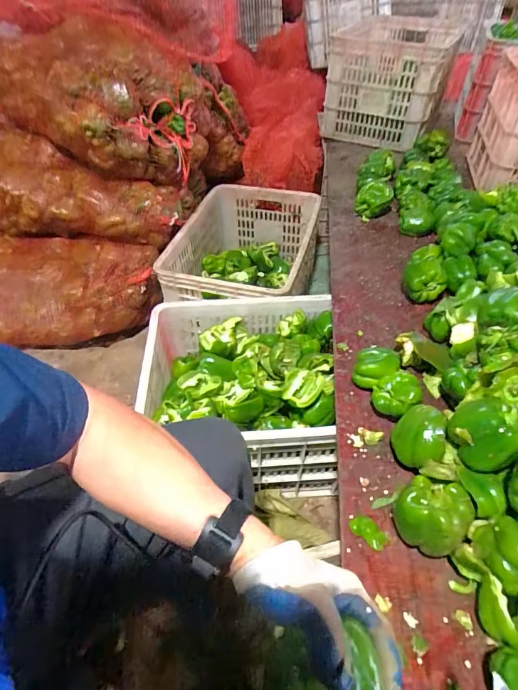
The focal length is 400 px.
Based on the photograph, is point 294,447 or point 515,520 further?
point 294,447

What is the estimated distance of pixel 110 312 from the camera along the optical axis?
1.127 metres

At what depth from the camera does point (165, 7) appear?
3.742 ft

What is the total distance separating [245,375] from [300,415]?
13.2cm

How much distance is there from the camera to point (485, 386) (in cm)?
50.4

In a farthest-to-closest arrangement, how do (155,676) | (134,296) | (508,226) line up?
(134,296) → (508,226) → (155,676)

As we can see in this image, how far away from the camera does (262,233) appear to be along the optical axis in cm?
136.2

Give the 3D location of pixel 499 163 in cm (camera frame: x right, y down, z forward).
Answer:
(59.7, -45.2, 98.6)

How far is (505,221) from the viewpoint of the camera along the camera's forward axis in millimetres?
806

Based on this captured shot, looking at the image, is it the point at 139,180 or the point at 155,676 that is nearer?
the point at 155,676

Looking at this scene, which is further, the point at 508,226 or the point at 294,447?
the point at 508,226

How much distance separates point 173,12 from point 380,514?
139.1 cm

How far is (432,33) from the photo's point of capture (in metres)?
1.342

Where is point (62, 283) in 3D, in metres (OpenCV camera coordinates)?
(-0.547, -0.172, 1.106)

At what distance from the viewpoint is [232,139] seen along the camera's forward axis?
1338 mm

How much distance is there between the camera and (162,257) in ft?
3.332

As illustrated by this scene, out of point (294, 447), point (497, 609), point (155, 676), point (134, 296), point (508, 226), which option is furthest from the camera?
point (134, 296)

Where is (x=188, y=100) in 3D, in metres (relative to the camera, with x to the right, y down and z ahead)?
(-0.187, -0.647, 1.049)

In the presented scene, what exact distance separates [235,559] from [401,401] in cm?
34.1

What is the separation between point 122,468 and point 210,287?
2.123ft

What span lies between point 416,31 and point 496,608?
166.5 cm

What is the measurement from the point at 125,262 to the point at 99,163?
261mm

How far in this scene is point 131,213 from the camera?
41.94 inches
